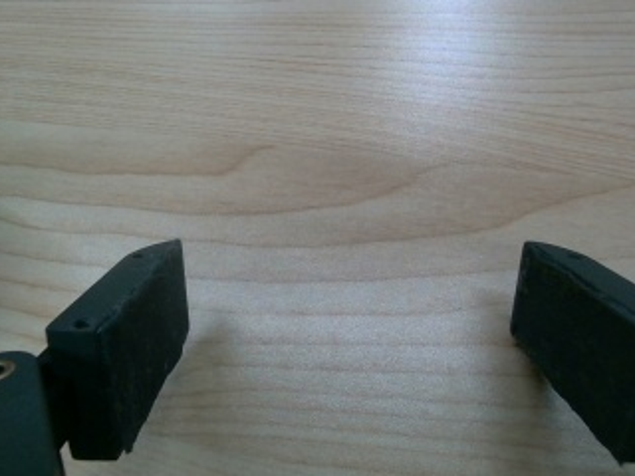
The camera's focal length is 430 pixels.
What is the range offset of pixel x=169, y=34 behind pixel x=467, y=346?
Approximately 6.8 centimetres.
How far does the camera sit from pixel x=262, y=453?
It's about 9.3 centimetres away.
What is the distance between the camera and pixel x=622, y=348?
Close to 6.2 centimetres.
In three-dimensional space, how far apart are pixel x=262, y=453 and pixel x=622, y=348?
About 7.0 centimetres, straight-line.
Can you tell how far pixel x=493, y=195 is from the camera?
It's 12.3 centimetres away.
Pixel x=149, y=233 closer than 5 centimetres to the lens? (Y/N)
N
